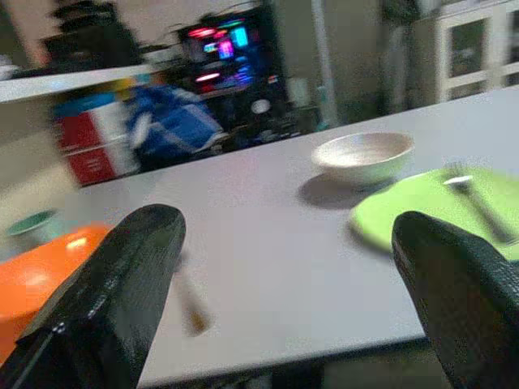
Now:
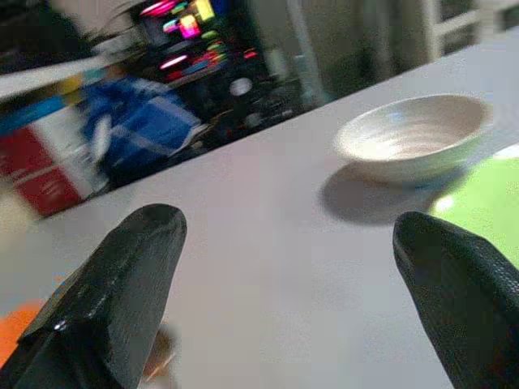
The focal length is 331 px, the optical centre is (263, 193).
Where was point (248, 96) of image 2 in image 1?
[266, 115]
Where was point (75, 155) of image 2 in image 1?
[118, 140]
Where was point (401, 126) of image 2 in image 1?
[360, 148]
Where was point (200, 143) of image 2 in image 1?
[219, 147]
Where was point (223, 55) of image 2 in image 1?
[250, 78]
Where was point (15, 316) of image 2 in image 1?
[78, 231]
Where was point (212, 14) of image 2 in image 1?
[246, 43]
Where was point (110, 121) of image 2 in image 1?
[150, 118]
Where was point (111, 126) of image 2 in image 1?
[150, 122]
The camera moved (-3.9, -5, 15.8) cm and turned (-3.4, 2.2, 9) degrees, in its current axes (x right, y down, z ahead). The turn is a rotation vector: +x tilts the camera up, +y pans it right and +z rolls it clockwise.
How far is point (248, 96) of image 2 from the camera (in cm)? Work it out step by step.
Same point in image 1: (266, 115)
Lens distortion: small
Without the rotation = (266, 115) rotated by (3.4, -2.2, -9) degrees = (239, 95)
Disparity in x = 239 - 248 = -9 px, too small to triangulate
Estimated depth: about 97.6 cm
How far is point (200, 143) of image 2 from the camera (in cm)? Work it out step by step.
Same point in image 1: (219, 147)
Lens distortion: small
Without the rotation = (219, 147) rotated by (3.4, -2.2, -9) degrees = (197, 135)
Disparity in y = 135 - 143 = -8 px, too small to triangulate
Estimated depth: about 85.6 cm
